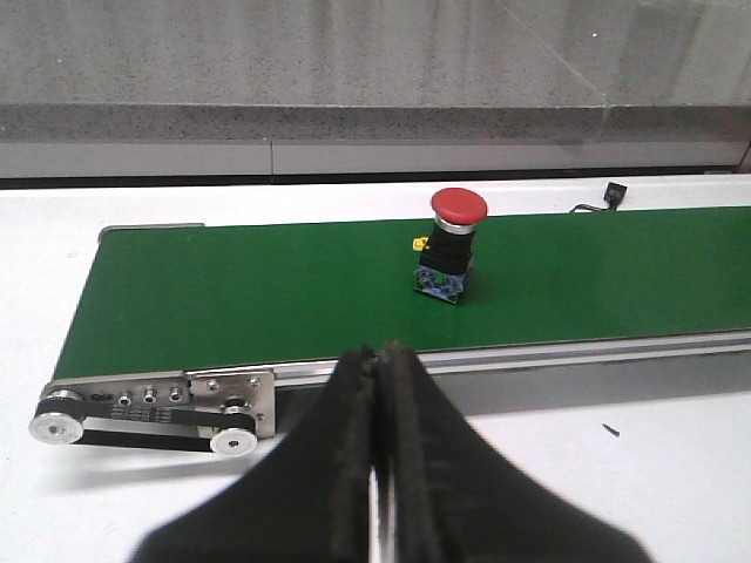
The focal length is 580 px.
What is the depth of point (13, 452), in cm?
37.8
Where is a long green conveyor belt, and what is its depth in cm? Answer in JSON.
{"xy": [194, 298], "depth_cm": 40.2}
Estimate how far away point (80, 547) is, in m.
0.336
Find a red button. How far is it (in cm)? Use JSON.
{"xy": [460, 205], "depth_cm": 38.2}
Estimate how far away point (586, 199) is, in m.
0.677
